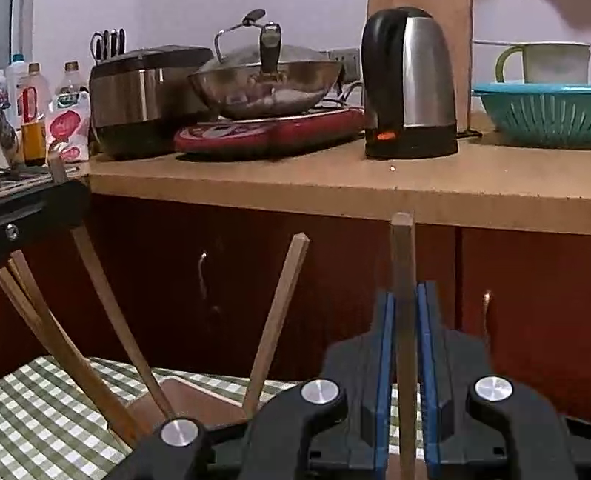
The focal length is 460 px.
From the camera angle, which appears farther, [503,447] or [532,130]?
[532,130]

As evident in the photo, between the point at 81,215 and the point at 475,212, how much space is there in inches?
15.00

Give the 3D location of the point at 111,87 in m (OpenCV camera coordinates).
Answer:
(-0.421, -0.315, 0.906)

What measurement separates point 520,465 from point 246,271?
62.3cm

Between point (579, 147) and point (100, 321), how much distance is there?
99.6cm

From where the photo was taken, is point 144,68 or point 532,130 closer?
point 532,130

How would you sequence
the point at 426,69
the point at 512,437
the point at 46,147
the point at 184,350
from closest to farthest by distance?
the point at 512,437 → the point at 426,69 → the point at 184,350 → the point at 46,147

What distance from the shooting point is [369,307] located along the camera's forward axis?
571 millimetres

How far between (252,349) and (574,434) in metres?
0.68

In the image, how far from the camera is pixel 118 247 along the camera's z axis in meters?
0.86

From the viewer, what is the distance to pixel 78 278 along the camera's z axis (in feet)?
2.84

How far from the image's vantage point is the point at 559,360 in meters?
0.45

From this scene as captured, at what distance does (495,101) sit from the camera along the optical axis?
2.237 ft

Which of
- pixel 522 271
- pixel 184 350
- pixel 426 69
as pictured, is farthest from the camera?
pixel 184 350

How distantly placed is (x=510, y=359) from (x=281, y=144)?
479 millimetres

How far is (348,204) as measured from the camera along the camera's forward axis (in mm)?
520

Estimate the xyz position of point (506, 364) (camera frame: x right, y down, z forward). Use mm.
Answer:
(244, 156, 490)

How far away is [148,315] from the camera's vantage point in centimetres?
87.2

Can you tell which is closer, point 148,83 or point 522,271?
point 522,271

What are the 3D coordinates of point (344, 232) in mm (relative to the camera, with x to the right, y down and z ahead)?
(60, -9, 552)

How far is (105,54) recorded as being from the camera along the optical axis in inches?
42.71

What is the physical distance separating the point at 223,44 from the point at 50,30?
0.89m

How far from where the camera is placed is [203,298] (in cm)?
74.7
